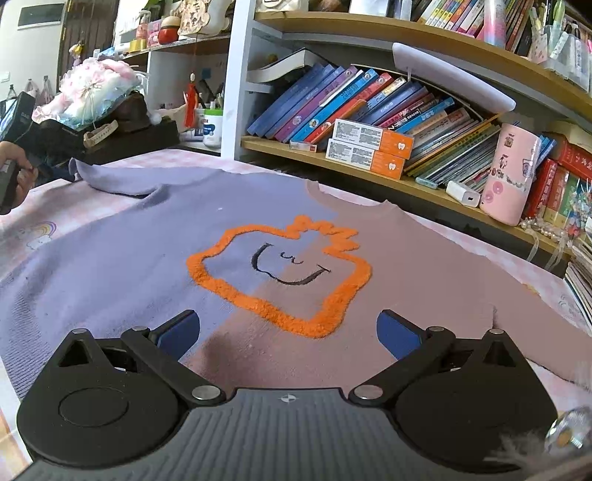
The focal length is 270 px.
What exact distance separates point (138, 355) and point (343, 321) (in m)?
0.151

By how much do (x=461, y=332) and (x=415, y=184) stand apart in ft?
1.077

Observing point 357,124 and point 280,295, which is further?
point 357,124

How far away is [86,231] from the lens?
0.240 metres

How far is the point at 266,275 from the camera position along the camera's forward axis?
0.733 ft

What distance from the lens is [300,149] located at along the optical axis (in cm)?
53.8

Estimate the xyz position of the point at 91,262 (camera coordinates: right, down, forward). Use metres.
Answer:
(-0.173, 0.014, 0.202)

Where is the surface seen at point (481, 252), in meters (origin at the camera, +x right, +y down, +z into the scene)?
(0.295, 0.009, 0.343)

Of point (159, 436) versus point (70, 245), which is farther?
point (70, 245)

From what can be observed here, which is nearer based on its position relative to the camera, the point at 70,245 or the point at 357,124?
the point at 70,245

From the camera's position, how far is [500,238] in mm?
391

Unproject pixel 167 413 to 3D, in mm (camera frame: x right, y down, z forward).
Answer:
(-25, 36, 47)

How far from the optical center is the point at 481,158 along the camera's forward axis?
0.398 meters

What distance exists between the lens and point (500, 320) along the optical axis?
209 millimetres

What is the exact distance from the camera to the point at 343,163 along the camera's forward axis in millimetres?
485

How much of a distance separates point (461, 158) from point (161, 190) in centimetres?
50.2

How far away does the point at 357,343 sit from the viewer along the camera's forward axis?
0.563ft

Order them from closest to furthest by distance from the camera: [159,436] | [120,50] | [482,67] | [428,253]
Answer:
[159,436] < [428,253] < [482,67] < [120,50]

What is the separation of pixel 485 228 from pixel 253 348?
0.485 metres

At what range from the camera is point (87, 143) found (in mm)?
496

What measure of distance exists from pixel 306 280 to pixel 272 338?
0.071m

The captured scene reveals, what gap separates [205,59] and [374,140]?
2.505 feet

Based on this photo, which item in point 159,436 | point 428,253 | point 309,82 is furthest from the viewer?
point 309,82
